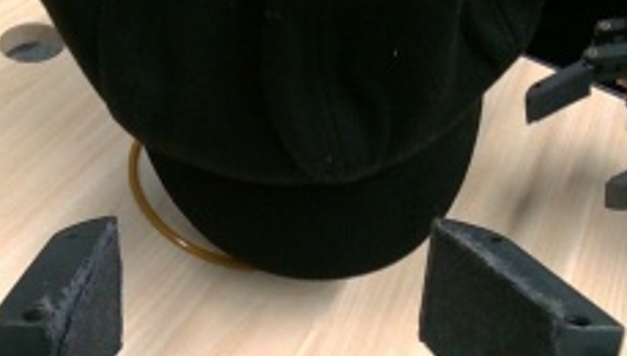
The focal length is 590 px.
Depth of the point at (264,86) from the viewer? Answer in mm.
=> 209 mm
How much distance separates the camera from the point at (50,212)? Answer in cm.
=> 33.8 cm
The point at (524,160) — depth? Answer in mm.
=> 469 mm
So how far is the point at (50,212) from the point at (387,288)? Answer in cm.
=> 20.8 cm
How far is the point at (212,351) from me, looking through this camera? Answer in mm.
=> 305 mm
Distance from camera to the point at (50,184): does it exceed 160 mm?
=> Yes
